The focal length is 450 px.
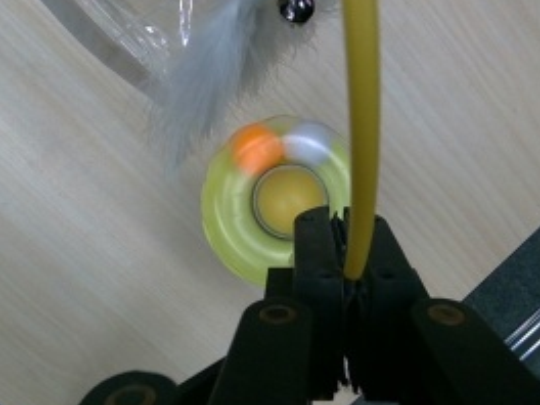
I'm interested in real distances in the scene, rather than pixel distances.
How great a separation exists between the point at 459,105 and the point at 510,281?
0.913m

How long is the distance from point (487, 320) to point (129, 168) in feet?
3.464

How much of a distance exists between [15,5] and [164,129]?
11.5 cm

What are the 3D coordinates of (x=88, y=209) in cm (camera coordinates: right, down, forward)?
(-12.3, 0.5, 31.1)

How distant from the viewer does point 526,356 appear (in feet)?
3.606

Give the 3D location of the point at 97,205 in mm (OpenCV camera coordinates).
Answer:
(-117, 2, 311)

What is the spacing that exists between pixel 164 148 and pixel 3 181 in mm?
107

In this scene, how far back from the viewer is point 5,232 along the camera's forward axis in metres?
0.308

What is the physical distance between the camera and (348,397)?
35.2cm

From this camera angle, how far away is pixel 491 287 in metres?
1.066

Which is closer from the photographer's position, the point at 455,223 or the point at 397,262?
the point at 397,262

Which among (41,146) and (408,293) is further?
(41,146)

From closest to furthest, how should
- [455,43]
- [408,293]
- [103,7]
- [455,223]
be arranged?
[408,293] < [103,7] < [455,43] < [455,223]

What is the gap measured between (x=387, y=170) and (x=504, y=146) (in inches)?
3.75

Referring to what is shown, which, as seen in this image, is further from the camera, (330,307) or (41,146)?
(41,146)

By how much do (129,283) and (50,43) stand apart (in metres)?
0.166

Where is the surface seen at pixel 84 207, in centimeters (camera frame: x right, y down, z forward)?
(-12.5, 0.4, 31.0)

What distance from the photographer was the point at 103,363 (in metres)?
0.328

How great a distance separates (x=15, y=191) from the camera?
305 mm

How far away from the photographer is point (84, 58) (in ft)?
0.971

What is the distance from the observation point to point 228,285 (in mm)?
327

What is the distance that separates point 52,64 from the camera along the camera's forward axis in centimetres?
29.5

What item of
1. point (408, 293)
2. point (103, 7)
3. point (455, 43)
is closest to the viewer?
point (408, 293)
